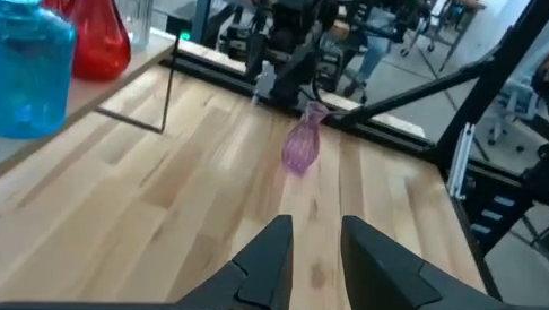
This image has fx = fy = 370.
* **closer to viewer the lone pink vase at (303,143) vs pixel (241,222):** Pixel (241,222)
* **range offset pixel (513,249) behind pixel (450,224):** 65.1 inches
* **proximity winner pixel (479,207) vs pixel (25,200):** Pixel (25,200)
